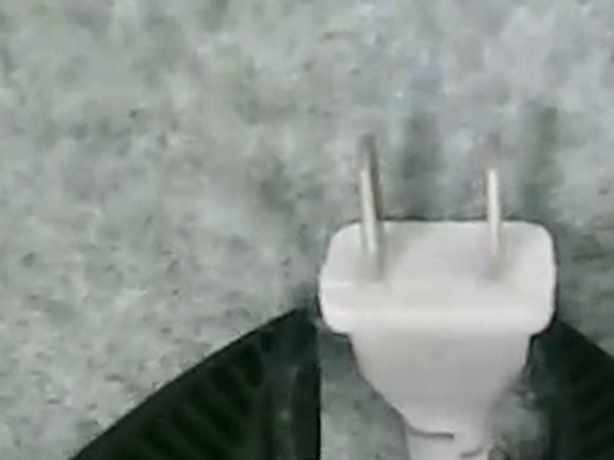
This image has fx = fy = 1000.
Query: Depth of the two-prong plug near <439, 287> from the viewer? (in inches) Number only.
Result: 4.1
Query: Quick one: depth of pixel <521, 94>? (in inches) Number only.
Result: 4.0
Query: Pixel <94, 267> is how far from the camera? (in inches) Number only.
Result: 4.8
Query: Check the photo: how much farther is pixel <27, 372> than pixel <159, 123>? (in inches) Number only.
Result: 0.9
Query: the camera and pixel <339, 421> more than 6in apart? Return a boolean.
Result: False
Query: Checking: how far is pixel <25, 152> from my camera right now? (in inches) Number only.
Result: 4.5
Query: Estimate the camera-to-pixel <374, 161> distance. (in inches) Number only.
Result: 4.2
